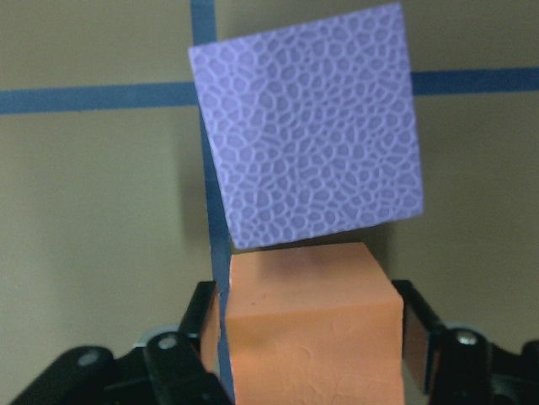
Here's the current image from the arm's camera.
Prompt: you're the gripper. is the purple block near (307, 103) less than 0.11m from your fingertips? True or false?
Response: true

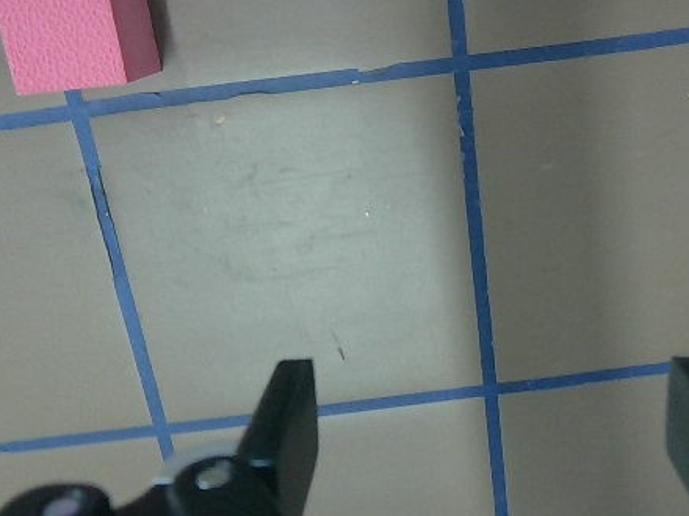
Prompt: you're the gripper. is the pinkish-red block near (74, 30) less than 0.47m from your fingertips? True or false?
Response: true

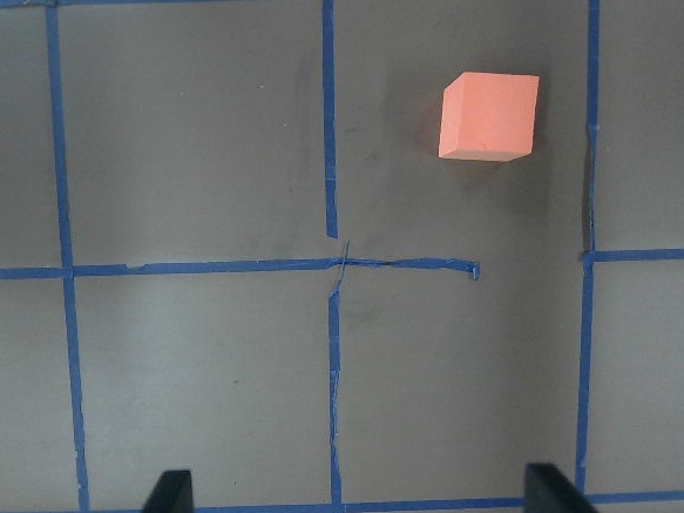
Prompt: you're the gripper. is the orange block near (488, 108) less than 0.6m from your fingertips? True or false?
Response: true

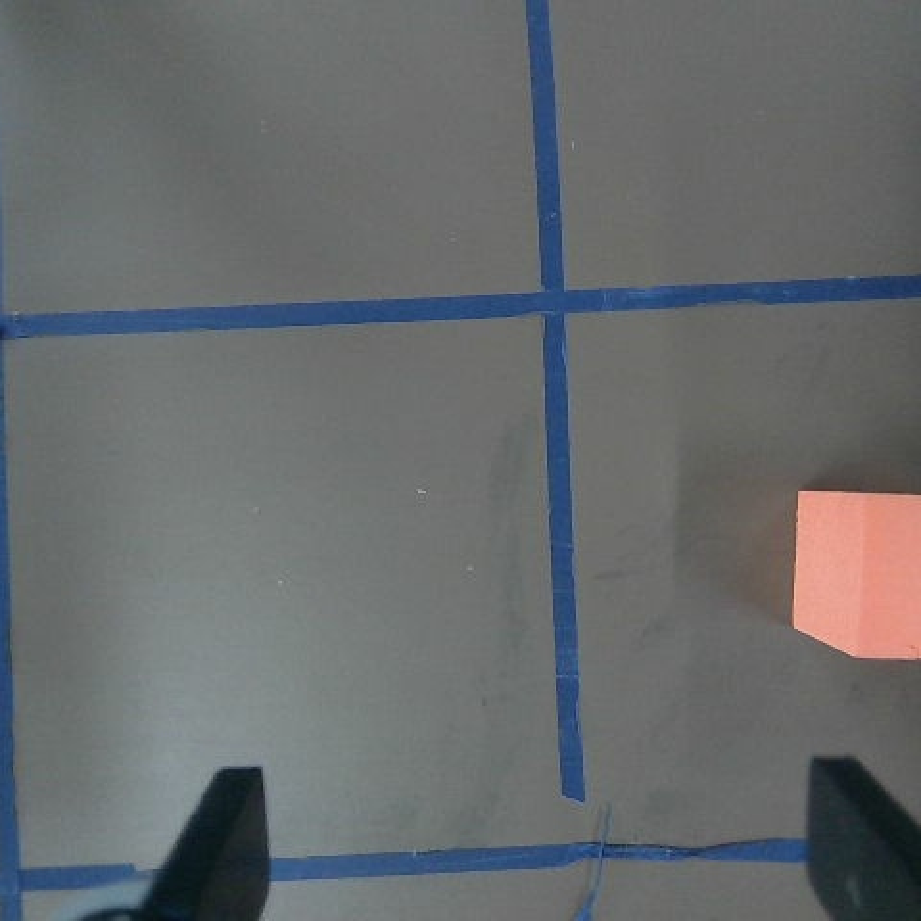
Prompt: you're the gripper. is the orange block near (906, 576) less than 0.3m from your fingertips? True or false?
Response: true

